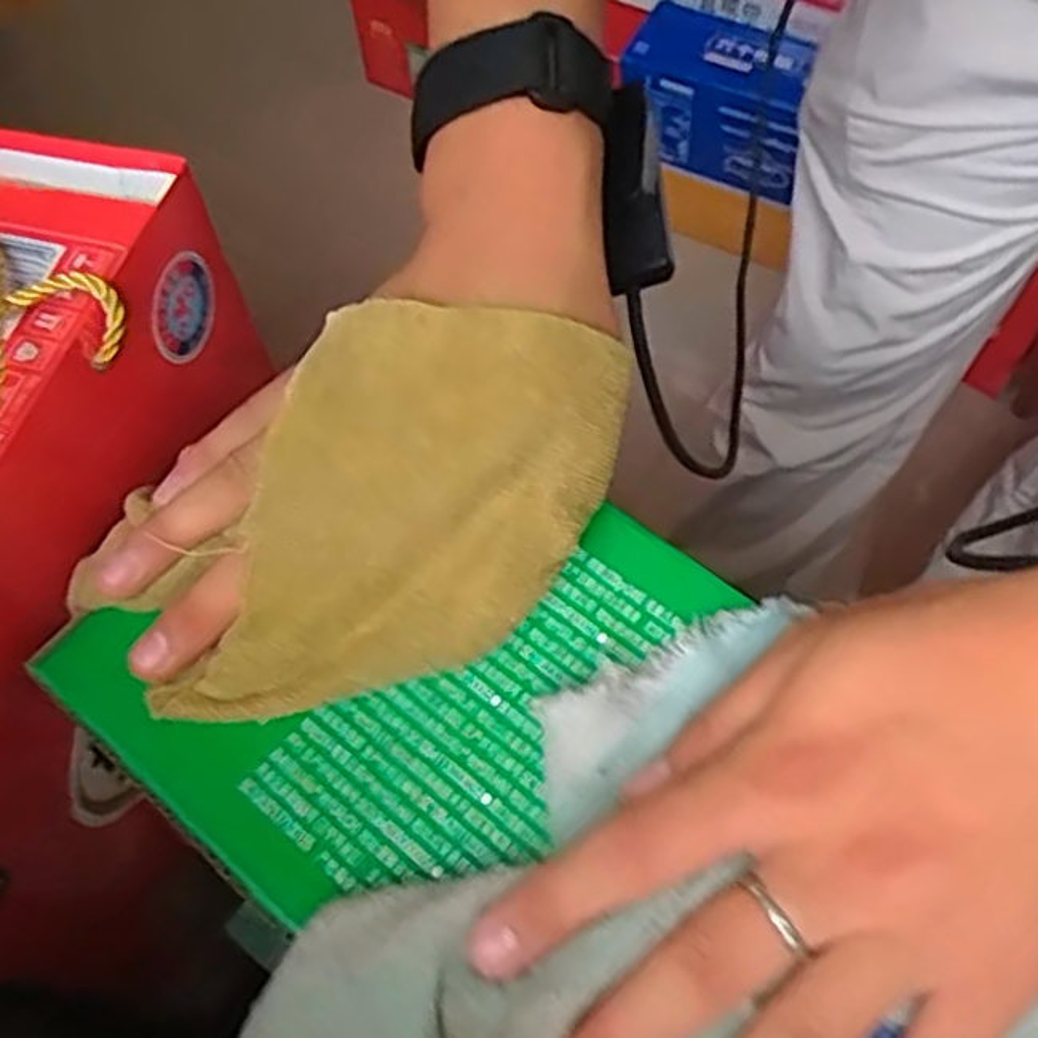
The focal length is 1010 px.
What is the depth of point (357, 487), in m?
0.273
